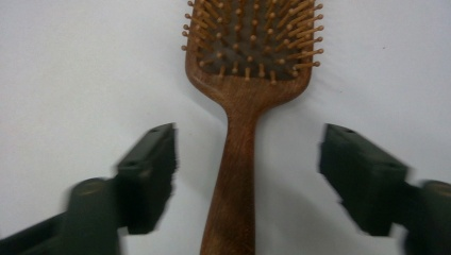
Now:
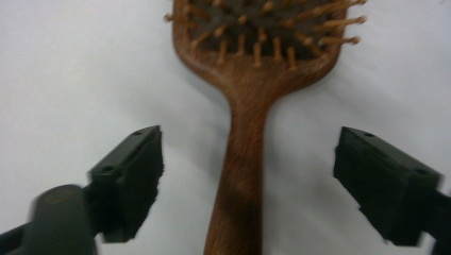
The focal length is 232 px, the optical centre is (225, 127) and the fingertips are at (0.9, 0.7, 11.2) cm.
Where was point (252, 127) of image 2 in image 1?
[245, 129]
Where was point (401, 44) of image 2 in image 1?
[359, 74]
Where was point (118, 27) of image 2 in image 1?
[144, 60]
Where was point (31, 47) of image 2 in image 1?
[77, 73]
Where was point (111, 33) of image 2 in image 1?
[138, 65]
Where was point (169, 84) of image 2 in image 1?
[180, 101]
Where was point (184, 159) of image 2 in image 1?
[189, 162]
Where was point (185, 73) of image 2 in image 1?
[192, 92]
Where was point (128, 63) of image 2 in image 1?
[149, 86]
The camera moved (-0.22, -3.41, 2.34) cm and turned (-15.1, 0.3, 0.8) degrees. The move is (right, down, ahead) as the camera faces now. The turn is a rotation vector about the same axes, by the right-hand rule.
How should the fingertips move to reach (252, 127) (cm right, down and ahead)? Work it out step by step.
Match in image 1: (245, 129)
Lens distortion: small
Without the rotation = (245, 129) rotated by (15.1, -0.3, -0.8) degrees = (244, 66)
Parallax in y = 66 - 127 = -61 px
Pixels from centre = 66 - 127 = -61 px
Depth = (focal length * move down - pixels from centre * move ahead) / parallax = (232 * (-3.41) - (-61) * 2.34) / (-61) = (-791.12 - (-142.74)) / (-61) = -648.38 / (-61) = 10.6 cm
Right of the camera = (x - centre x) * depth / focal length = (252 - 225) * 10.6 / 232 = 1.2 cm
Down from the camera = (y - centre y) * depth / focal length = (127 - 127) * 10.6 / 232 = 0.0 cm
Offset = (right, down, depth) - fingertips = (1.2, 0.0, 10.6) - (0.9, 0.7, 11.2) = (0.3, -0.7, -0.6) cm
Between the fingers? yes
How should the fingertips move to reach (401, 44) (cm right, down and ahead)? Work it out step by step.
Match in image 1: (359, 74)
Lens distortion: small
Without the rotation = (359, 74) rotated by (15.1, -0.3, -0.8) degrees = (370, 2)
Parallax in y = 2 - 44 = -42 px
Pixels from centre = 2 - 127 = -125 px
Depth = (focal length * move down - pixels from centre * move ahead) / parallax = (232 * (-3.41) - (-125) * 2.34) / (-42) = (-791.12 - (-292.5)) / (-42) = -498.62 / (-42) = 11.9 cm
Right of the camera ≈ 9.2 cm
Down from the camera ≈ -4.3 cm
Offset = (right, down, depth) - fingertips = (9.2, -4.3, 11.9) - (0.9, 0.7, 11.2) = (8.3, -5.0, 0.7) cm
Between the fingers? no
